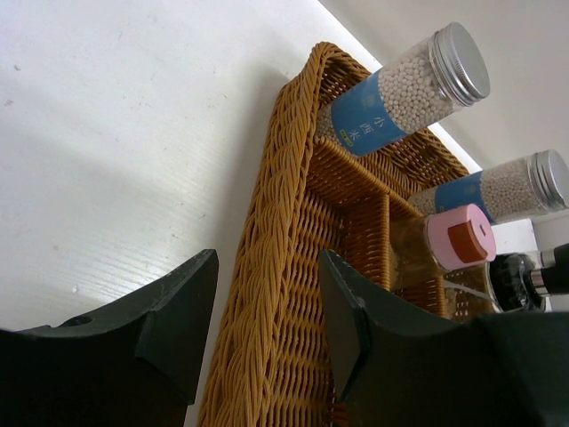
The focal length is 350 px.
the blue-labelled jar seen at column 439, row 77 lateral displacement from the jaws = 115 mm to the right
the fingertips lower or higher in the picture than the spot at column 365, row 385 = higher
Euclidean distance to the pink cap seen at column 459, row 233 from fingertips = 179 mm
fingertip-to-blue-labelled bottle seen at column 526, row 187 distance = 287 mm
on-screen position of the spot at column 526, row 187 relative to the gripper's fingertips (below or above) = above
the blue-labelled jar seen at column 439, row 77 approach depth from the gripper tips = 141 mm
